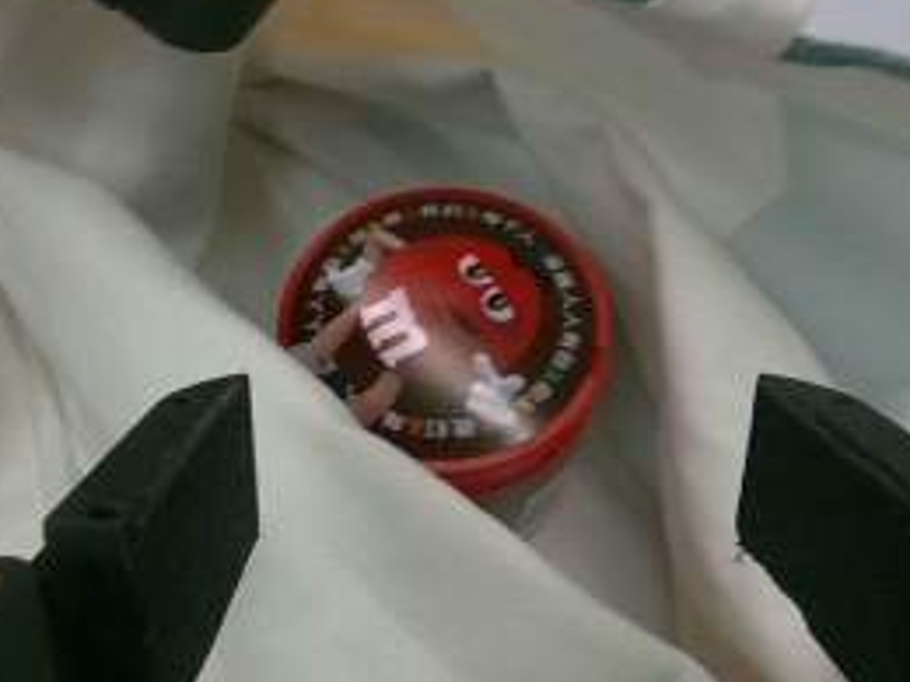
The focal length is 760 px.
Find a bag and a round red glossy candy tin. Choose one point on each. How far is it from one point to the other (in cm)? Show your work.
Bag: pixel (862, 232), depth ~ 24.3 cm
Round red glossy candy tin: pixel (446, 316), depth ~ 14.3 cm
Offset across the image ~ 14.0 cm
Depth offset = 24.3 - 14.3 = 10.0 cm
Distance = sqrt(offset across the image**2 + depth offset**2) = sqrt(14.0**2 + 10.0**2) = 17.2 cm
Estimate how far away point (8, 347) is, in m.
0.20
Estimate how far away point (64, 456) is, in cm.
19.4
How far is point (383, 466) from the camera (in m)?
0.10
